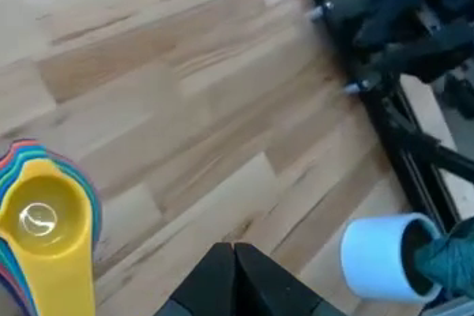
On a round trip from its current spot to the yellow cup and back, does the gripper's outbound leg head left in the camera view?
[1] yes
[2] no
Answer: [1] yes
Which half of the photo could be discarded by mistake without losing the yellow cup, left or right?
[1] right
[2] left
Answer: [1] right
